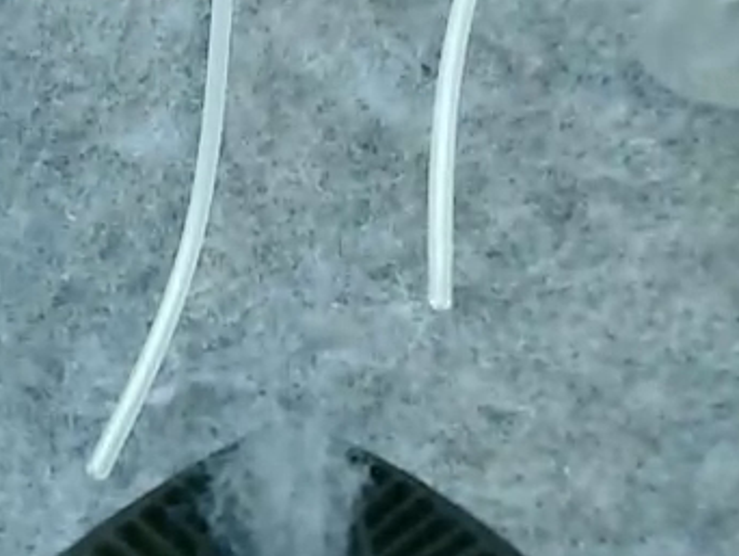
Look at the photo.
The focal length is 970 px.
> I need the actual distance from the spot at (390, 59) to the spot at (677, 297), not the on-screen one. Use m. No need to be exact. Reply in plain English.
About 0.05 m.
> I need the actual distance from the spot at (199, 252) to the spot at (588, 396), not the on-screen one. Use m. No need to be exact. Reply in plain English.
About 0.06 m.
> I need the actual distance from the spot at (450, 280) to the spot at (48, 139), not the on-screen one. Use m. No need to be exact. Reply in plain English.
About 0.07 m.
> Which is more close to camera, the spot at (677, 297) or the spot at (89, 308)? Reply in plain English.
It's the spot at (677, 297).
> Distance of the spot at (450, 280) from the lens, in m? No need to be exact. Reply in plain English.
That's 0.14 m.
